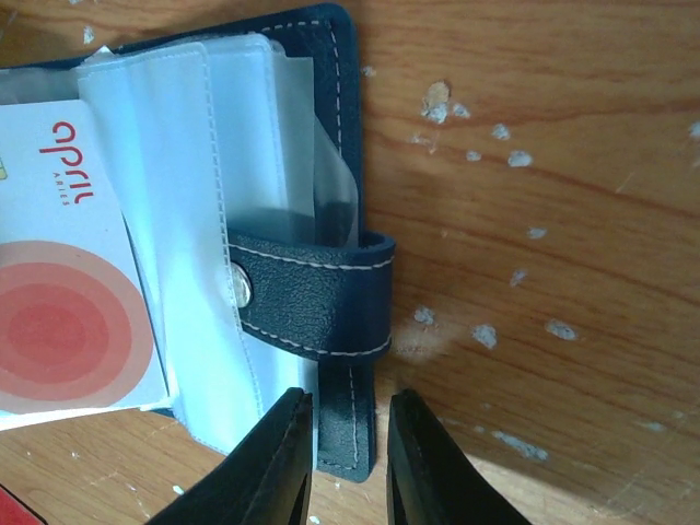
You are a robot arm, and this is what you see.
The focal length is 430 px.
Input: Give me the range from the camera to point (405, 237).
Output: I'd say 85mm.
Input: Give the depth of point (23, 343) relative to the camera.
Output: About 108mm from the camera.
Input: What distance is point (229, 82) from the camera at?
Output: Looks like 76mm.
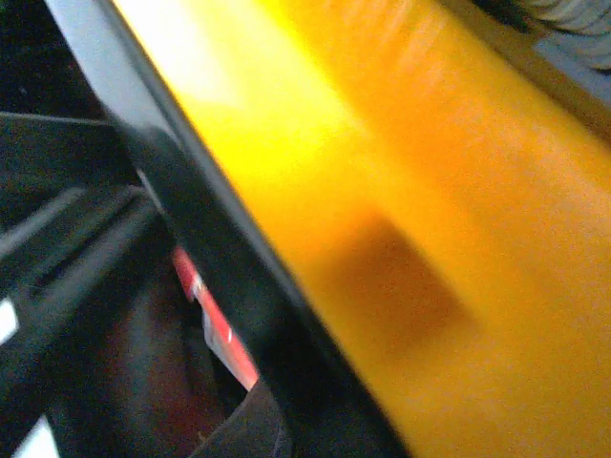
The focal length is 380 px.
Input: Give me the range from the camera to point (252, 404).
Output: I'd say 61mm.
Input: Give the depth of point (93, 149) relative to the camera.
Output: About 61mm from the camera.
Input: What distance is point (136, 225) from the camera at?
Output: Looks like 67mm.
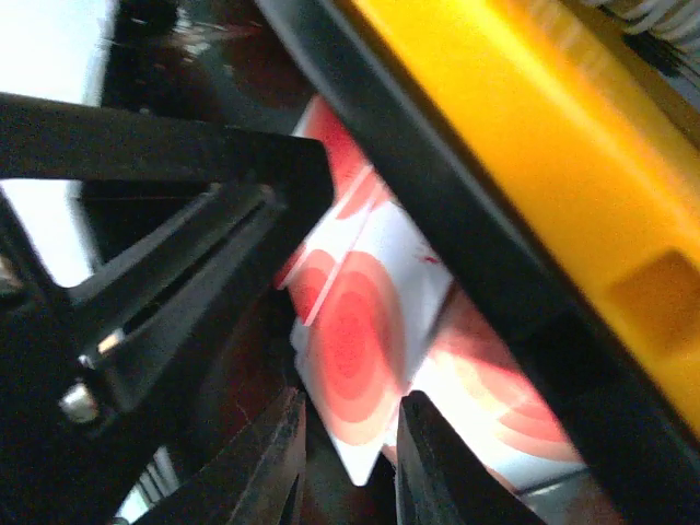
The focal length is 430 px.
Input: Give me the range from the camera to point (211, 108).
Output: I'd say 144mm.
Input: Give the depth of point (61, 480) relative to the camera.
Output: About 59mm from the camera.
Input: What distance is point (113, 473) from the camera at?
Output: Looks like 64mm.
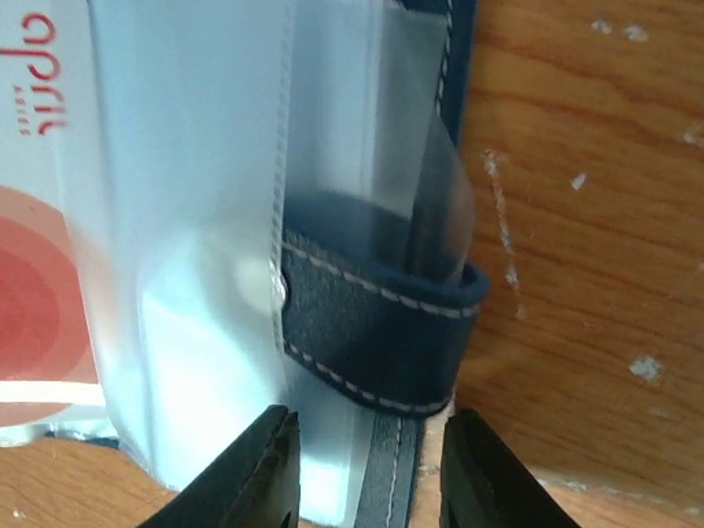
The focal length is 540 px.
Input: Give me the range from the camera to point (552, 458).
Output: I'd say 92mm.
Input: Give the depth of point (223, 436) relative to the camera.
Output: About 101mm from the camera.
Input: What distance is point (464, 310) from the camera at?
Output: Looks like 74mm.
